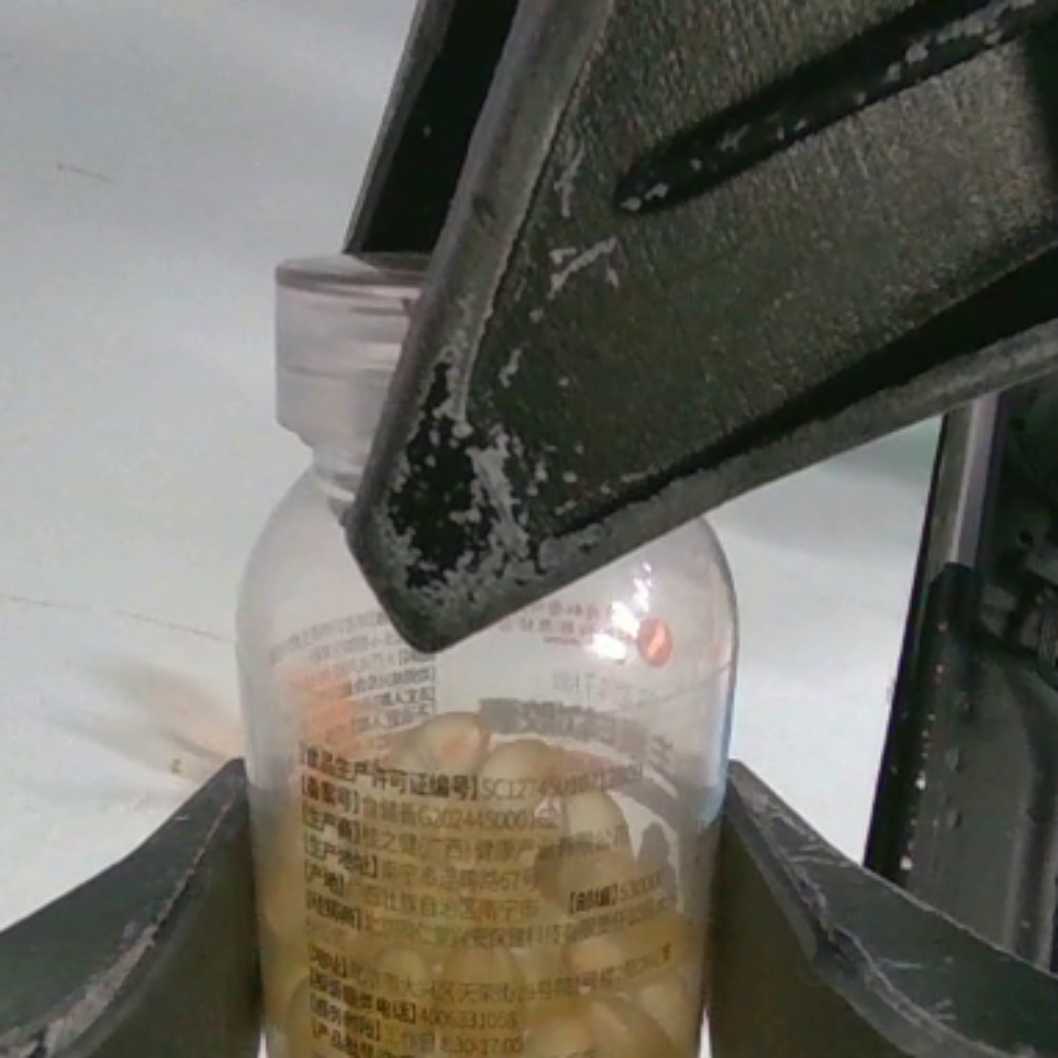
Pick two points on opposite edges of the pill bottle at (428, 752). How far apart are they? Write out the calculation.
Physical span ≈ 4.6 cm
Opposite edges: (248, 738), (723, 776)
Apparent span = √((723 − 248)² + (776 − 738)²) = 477 px
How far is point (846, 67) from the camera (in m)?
0.082
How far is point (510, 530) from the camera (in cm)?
8.8
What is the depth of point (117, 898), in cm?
9.8
